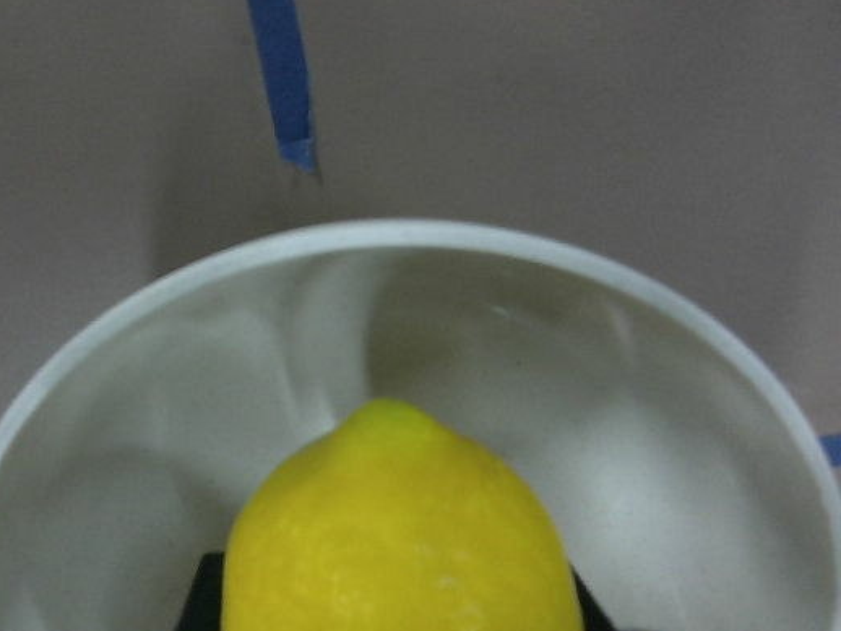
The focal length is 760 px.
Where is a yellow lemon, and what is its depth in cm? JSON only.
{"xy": [398, 570], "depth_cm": 11.5}
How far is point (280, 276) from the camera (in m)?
0.176
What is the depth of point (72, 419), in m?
0.149
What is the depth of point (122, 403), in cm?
16.8
